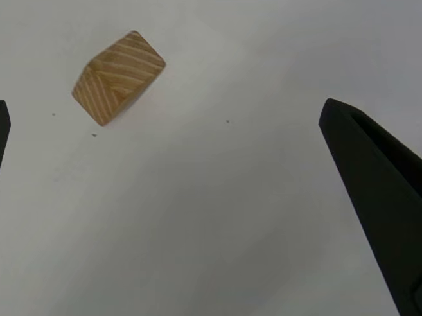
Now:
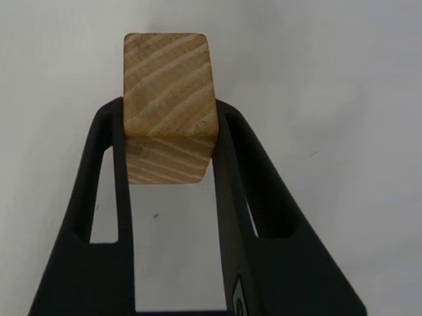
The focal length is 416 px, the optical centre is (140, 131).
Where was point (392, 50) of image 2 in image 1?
[316, 51]
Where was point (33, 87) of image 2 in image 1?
[41, 1]
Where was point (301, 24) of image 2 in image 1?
[251, 11]
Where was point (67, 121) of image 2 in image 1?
[57, 34]
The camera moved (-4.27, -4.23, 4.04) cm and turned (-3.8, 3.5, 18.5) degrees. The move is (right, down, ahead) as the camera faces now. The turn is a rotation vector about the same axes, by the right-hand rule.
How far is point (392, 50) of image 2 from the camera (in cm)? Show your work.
In image 1: (316, 51)
Lens distortion: small
With the camera's turn undone = (316, 51) rotated by (3.8, -3.5, -18.5) degrees = (252, -23)
Shift in x = 252 − 392 = -140 px
Pixels from centre = 252 − 140 = 112 px
Depth = (focal length × move right − pixels from centre × move ahead) / shift = (416 × (-4.27) − 112 × 4.04) / (-140) = (-1776.32 − 452.48) / (-140) = -2228.8 / (-140) = 15.9 cm
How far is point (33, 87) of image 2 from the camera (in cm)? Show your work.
In image 1: (41, 1)
Lens distortion: small
With the camera's turn undone = (41, 1) rotated by (3.8, -3.5, -18.5) degrees = (-31, 12)
Shift in y = 12 − 87 = -75 px
Pixels from centre = 12 − 131 = -119 px
Depth = (focal length × move down − pixels from centre × move ahead) / shift = (416 × (-4.23) − (-119) × 4.04) / (-75) = (-1759.68 − (-480.76)) / (-75) = -1278.92 / (-75) = 17.1 cm
